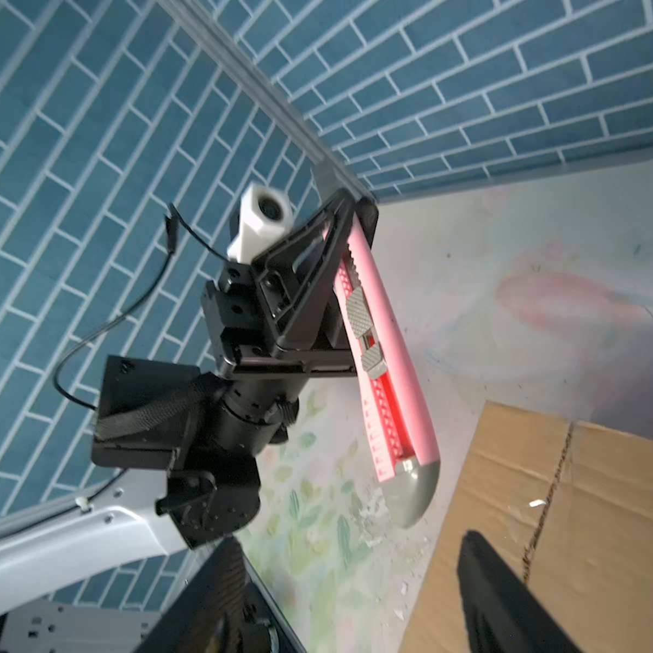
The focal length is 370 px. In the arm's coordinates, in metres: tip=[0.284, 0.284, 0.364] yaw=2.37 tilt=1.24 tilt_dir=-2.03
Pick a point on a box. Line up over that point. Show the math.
Box: at (599, 511)
Where the gripper would land: (563, 599)
Error right in the picture ≈ 0.033 m
Error up in the picture ≈ 0.036 m
Picture right, in the arm's axes = (cos(yaw), sin(yaw)) = (cos(2.37), sin(2.37)) = (-0.717, 0.697)
Picture up, in the arm's axes = (-sin(yaw), cos(yaw)) = (-0.697, -0.717)
Move = error right · picture right + error up · picture up = 0.033 · (-0.717, 0.697) + 0.036 · (-0.697, -0.717) = (-0.049, -0.003) m
New position = tip + move = (0.284, 0.284) + (-0.049, -0.003) = (0.235, 0.281) m
Length of the move = √((-0.049)² + (-0.003)²) = 0.049 m
Lined up before the move (within 0.02 m)? 0.049 ≥ 0.02, so no
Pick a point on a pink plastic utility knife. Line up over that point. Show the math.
Pink plastic utility knife: at (399, 429)
Where the gripper would land: (563, 599)
Error right in the picture ≈ -0.008 m
Error up in the picture ≈ 0.050 m
Picture right, in the arm's axes = (cos(yaw), sin(yaw)) = (cos(2.37), sin(2.37)) = (-0.717, 0.697)
Picture up, in the arm's axes = (-sin(yaw), cos(yaw)) = (-0.697, -0.717)
Move = error right · picture right + error up · picture up = -0.008 · (-0.717, 0.697) + 0.050 · (-0.697, -0.717) = (-0.029, -0.041) m
New position = tip + move = (0.284, 0.284) + (-0.029, -0.041) = (0.255, 0.243) m
Length of the move = √((-0.029)² + (-0.041)²) = 0.050 m
Lined up before the move (within 0.02 m)? 0.050 ≥ 0.02, so no
